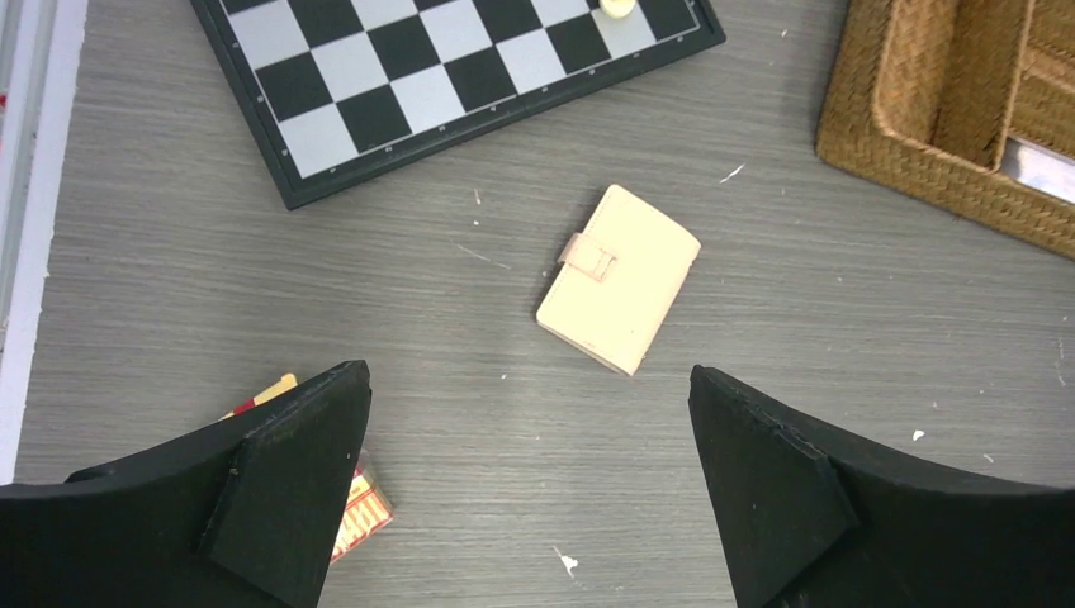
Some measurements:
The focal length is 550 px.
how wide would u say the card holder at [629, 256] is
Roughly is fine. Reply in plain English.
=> roughly 80 mm
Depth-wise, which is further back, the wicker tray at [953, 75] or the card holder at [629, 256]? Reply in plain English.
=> The wicker tray, I'd say.
